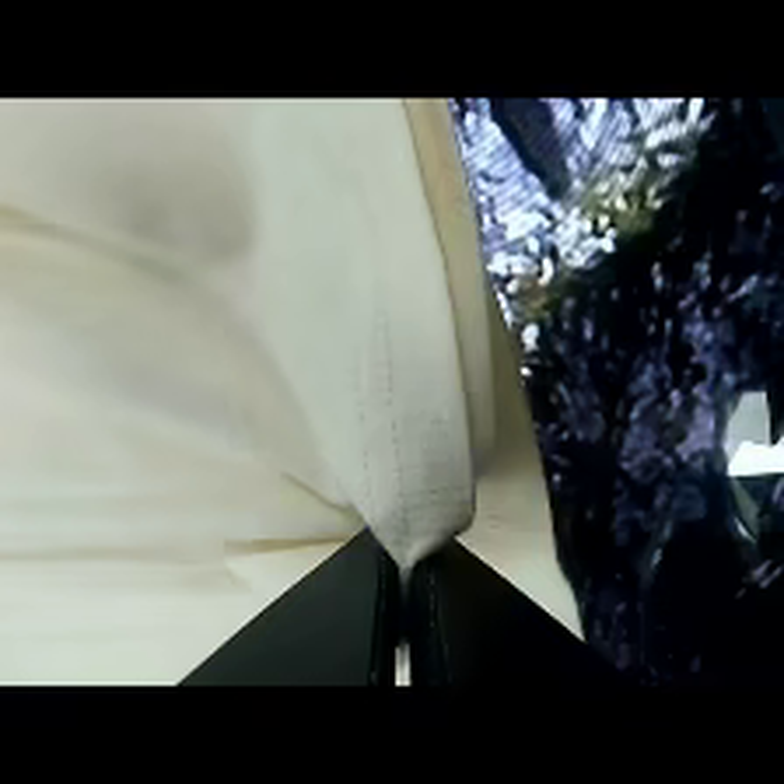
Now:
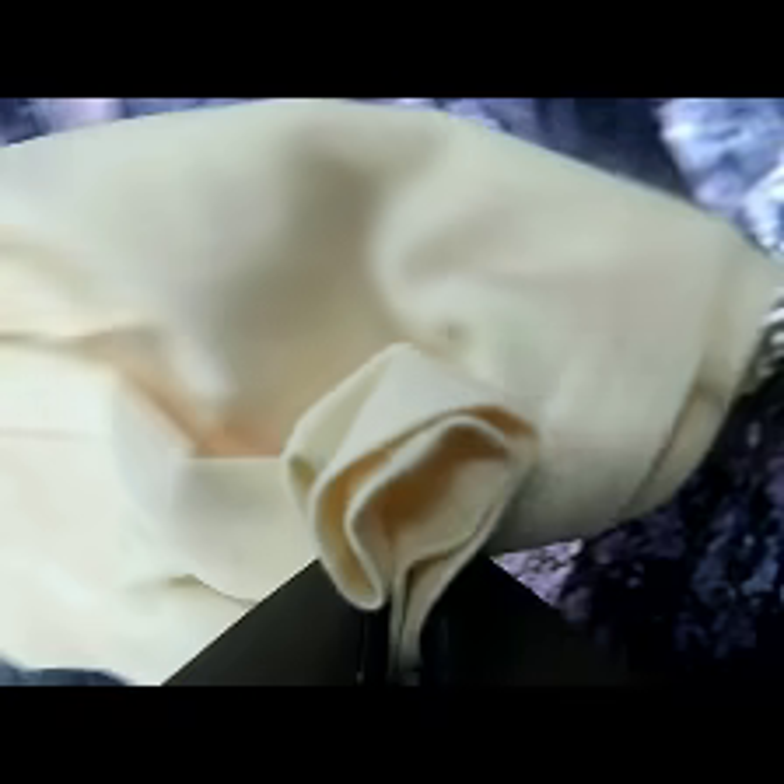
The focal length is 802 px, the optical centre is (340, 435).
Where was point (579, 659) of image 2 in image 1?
on the gripper
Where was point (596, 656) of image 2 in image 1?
on the gripper
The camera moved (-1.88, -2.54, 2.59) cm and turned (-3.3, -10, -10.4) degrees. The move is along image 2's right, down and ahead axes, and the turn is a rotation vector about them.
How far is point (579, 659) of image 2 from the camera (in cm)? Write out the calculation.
In image 1: it moves with the camera, so can't triangulate
Estimated depth: about 11.0 cm
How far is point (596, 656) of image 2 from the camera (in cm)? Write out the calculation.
In image 1: it moves with the camera, so can't triangulate
Estimated depth: about 11.2 cm
